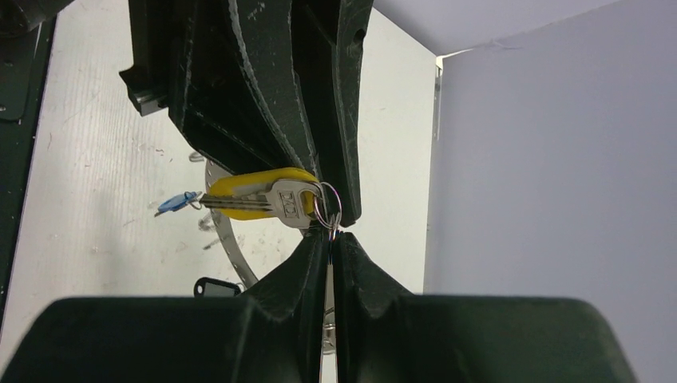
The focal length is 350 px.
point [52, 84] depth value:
328 millimetres.
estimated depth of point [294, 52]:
122 millimetres.
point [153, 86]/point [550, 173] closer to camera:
Point [153, 86].
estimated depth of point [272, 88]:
107 millimetres.
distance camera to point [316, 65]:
122 millimetres.
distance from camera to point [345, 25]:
115 millimetres.
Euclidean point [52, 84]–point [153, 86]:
286 millimetres.
